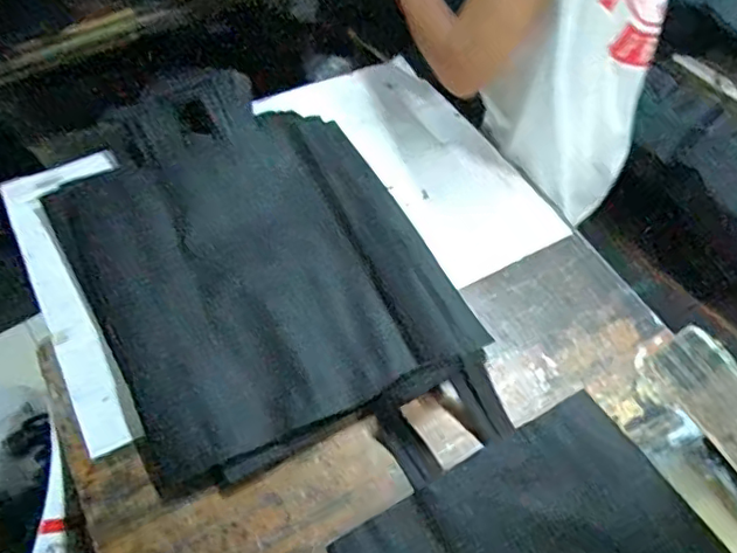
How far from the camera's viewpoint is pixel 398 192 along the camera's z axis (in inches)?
40.47

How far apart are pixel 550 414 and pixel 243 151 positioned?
56.0 cm

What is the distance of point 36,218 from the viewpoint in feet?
3.085

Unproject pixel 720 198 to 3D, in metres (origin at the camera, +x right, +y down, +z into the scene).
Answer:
(0.728, -0.162, 1.339)

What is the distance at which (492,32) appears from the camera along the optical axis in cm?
101.1

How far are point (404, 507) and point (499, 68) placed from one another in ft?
2.321

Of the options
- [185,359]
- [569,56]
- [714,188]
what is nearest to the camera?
[185,359]

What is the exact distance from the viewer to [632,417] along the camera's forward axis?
0.833 m

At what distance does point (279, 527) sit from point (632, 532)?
0.406 metres

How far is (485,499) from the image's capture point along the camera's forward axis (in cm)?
76.2

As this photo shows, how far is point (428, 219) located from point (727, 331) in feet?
2.692

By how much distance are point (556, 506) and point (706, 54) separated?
0.879 m

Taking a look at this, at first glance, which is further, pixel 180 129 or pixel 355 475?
pixel 180 129

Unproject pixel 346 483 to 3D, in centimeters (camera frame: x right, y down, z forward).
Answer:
(-2.5, 23.9, 75.8)

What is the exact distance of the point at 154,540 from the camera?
2.318 ft

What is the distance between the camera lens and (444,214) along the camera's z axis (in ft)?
3.425

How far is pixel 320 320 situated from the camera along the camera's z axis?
84.0 centimetres

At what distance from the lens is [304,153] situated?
96.2 cm

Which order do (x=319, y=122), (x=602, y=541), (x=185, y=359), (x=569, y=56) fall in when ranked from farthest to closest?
(x=319, y=122)
(x=569, y=56)
(x=185, y=359)
(x=602, y=541)

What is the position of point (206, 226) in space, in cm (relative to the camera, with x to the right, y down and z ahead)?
(-22.5, -7.0, 91.3)

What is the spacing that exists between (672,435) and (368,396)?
387mm

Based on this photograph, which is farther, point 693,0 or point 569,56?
point 693,0

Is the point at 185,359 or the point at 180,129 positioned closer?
the point at 185,359
